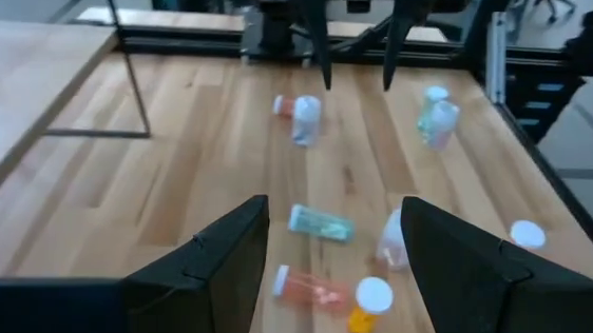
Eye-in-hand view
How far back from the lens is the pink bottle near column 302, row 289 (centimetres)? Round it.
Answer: ~31 centimetres
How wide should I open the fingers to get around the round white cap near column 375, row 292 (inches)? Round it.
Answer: ~1 inch
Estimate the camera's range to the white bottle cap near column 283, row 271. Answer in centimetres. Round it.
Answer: ~31 centimetres
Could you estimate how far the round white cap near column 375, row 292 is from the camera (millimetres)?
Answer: ~249 millimetres
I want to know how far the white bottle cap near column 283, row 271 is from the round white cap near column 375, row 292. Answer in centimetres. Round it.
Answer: ~10 centimetres
